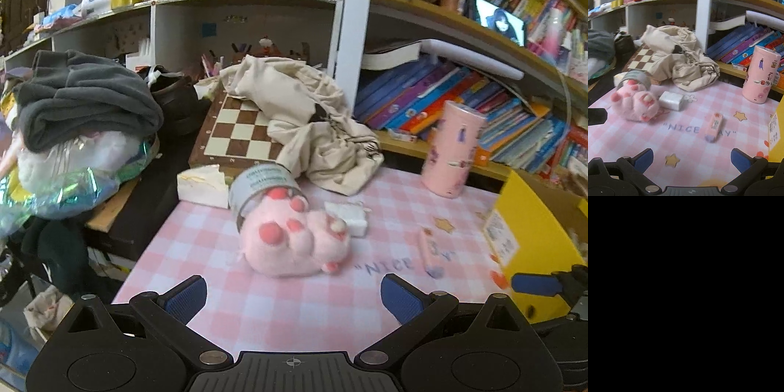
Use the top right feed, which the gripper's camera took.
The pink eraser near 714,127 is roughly 25 mm across.
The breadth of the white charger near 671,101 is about 56 mm.
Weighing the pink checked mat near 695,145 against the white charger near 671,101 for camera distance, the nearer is the pink checked mat.
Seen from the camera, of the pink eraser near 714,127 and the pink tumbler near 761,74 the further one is the pink tumbler.
